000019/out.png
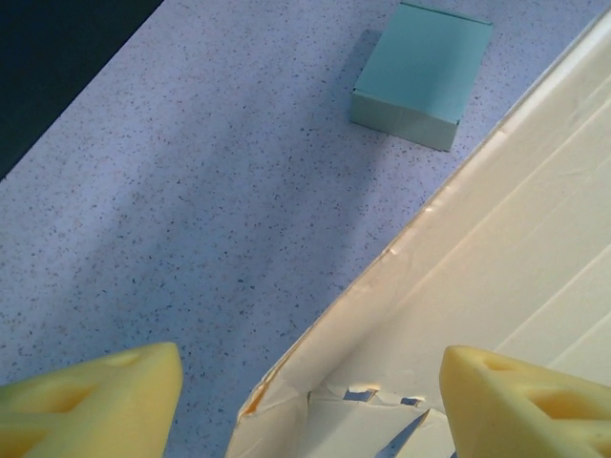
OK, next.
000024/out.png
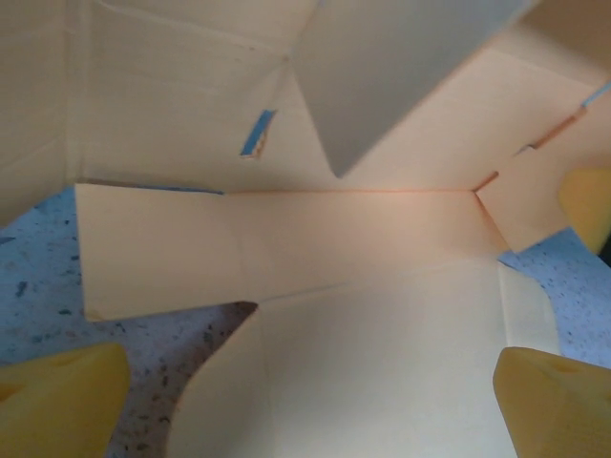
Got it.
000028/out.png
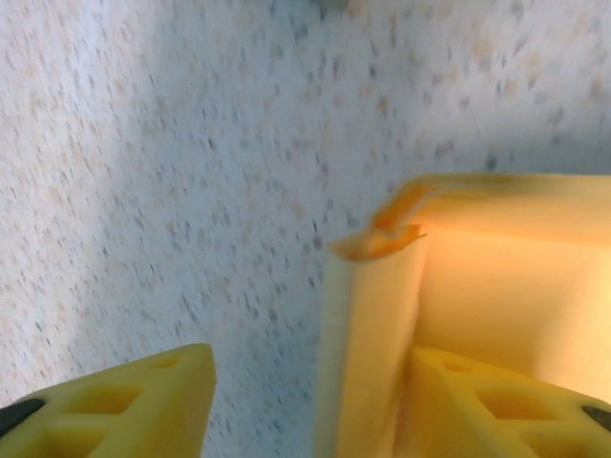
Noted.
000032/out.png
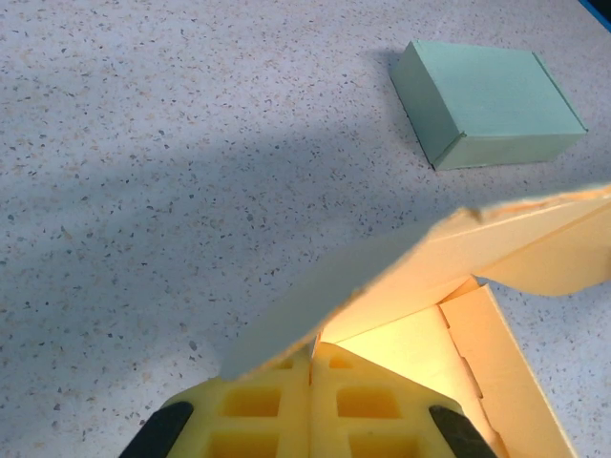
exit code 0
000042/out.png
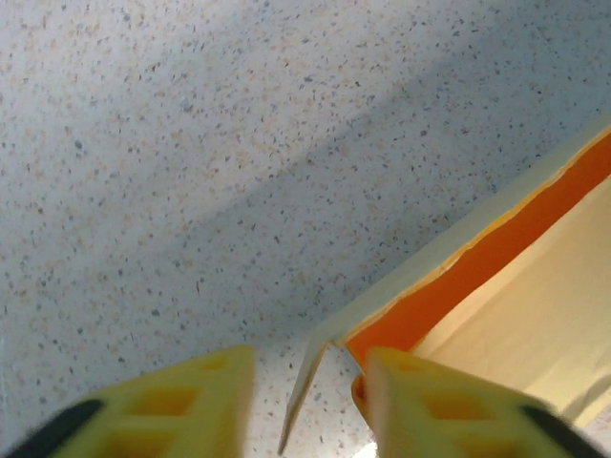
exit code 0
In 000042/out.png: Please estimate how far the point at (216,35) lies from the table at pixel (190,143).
0.07m

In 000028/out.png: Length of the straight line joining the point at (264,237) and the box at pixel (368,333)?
0.05m

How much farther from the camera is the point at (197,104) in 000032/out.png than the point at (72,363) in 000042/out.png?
0.08m

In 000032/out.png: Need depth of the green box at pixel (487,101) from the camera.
0.31m

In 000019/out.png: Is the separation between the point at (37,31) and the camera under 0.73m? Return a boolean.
true

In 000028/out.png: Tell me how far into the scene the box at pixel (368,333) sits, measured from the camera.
0.08m

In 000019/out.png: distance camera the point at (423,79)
0.36m

